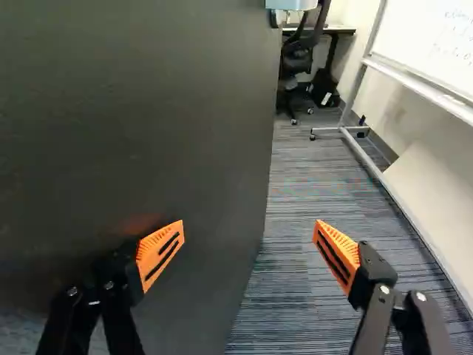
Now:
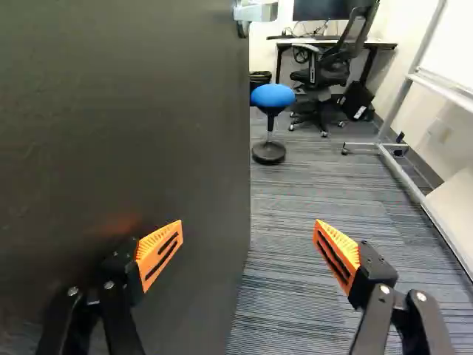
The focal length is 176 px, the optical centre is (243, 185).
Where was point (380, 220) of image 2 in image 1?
[345, 197]
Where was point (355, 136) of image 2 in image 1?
[320, 121]
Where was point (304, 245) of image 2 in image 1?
[276, 228]
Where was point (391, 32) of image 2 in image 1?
[351, 17]
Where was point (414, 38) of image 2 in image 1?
[370, 23]
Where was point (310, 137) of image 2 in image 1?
[281, 125]
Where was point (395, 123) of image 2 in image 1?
[355, 106]
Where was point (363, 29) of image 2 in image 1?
[320, 15]
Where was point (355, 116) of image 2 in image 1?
[322, 103]
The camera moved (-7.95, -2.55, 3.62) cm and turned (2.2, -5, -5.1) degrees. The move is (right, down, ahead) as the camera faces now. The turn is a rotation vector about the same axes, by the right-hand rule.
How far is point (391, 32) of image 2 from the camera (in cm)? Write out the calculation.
Same point in image 1: (351, 17)
Lens distortion: too large to triangulate
Estimated depth ≈ 188.3 cm
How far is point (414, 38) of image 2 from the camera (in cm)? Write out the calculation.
Same point in image 1: (370, 23)
Lens distortion: too large to triangulate
Estimated depth ≈ 154.9 cm
